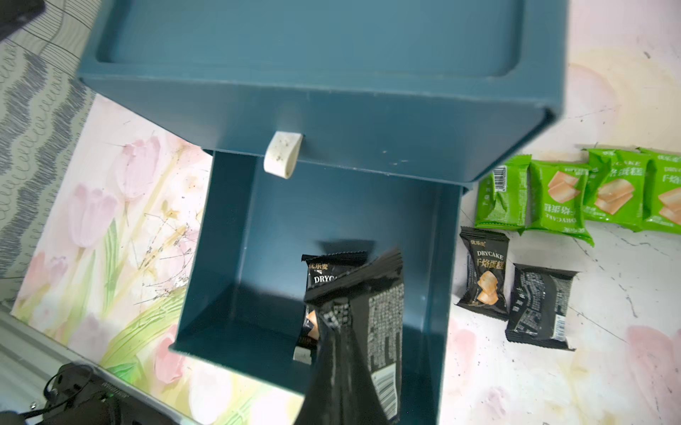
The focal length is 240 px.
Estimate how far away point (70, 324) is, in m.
0.36
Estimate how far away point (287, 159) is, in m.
0.11
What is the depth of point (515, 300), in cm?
24.0
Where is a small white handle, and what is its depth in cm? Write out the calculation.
Pixel: (282, 151)
Edges: (276, 175), (287, 132)
Span in pixels = √((287 − 276)² + (175 − 132)²) = 44 px
Physical span ≈ 2.1 cm
Distance from the camera = focal length × physical span ÷ span in pixels = 240 × 2.1 ÷ 44 = 11.5 cm
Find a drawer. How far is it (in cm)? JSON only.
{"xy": [273, 219], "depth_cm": 23.2}
